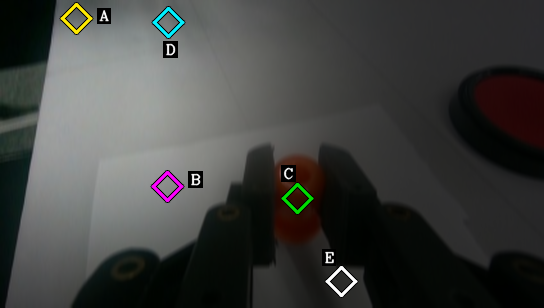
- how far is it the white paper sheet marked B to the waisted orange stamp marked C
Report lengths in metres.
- About 0.074 m
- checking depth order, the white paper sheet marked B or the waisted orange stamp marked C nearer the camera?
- The waisted orange stamp
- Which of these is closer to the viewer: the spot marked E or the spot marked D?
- The spot marked E
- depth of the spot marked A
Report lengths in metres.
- About 0.218 m
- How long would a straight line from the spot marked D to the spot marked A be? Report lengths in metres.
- About 0.074 m
